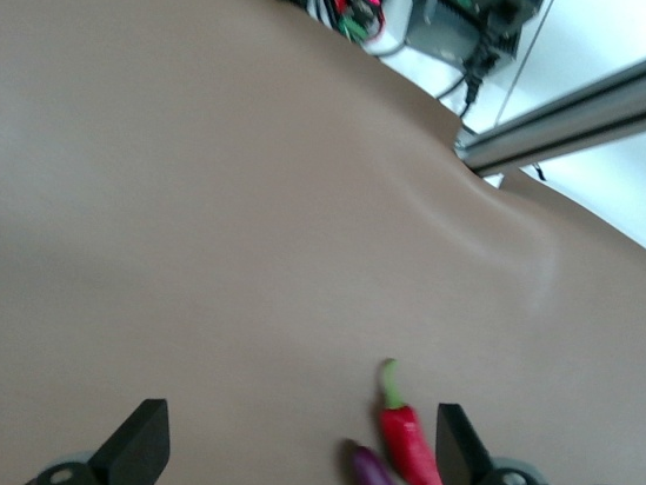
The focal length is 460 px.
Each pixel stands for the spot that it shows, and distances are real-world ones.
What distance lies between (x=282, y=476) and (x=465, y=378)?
23.3 centimetres

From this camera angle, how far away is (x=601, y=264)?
591 mm

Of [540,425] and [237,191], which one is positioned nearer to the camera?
[237,191]

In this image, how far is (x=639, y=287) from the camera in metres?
0.607

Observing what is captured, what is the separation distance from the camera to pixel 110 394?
42.3 cm

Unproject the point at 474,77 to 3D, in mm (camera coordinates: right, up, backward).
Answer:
(180, 196, -540)

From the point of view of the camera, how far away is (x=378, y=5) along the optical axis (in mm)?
507

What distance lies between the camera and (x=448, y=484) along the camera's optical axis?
12.9cm

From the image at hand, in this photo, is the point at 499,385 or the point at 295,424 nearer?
the point at 295,424

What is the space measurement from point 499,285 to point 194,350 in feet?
1.172

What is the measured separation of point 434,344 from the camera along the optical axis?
51.8 cm

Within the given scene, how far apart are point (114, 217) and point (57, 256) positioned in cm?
6.1

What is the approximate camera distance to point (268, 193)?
47.3 cm

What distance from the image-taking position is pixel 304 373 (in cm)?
47.4

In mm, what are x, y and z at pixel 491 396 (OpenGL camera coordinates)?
(202, -184, -536)

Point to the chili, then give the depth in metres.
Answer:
(413, 457), 0.468 metres

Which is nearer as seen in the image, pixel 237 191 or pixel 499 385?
pixel 237 191

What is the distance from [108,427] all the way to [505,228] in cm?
48.0
